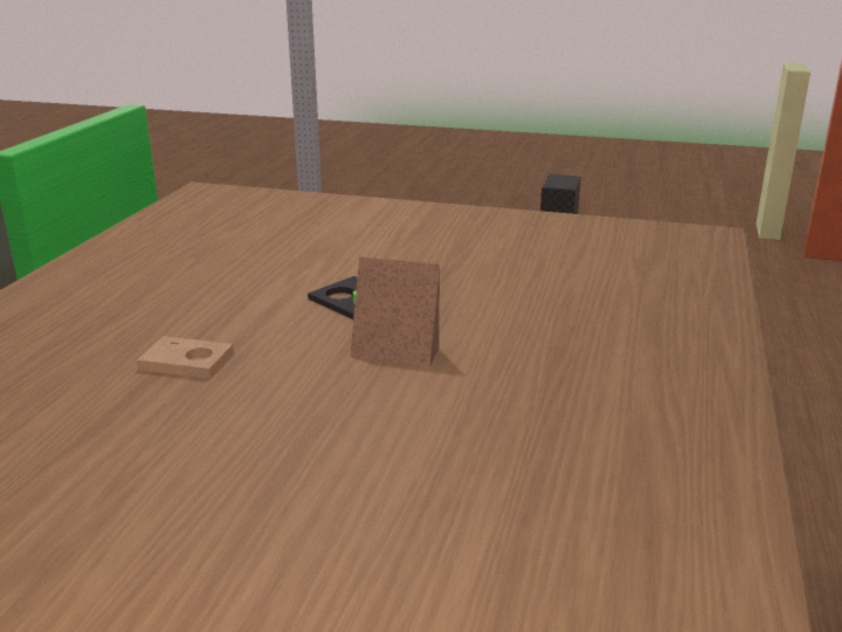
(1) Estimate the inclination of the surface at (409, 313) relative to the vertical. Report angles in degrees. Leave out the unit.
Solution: 23
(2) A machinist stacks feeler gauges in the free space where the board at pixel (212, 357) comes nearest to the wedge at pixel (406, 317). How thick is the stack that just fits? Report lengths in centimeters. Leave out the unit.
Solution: 15
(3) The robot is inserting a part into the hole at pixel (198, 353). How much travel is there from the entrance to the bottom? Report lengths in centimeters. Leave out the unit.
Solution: 1
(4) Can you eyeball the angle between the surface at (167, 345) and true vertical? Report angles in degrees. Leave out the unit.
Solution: 89
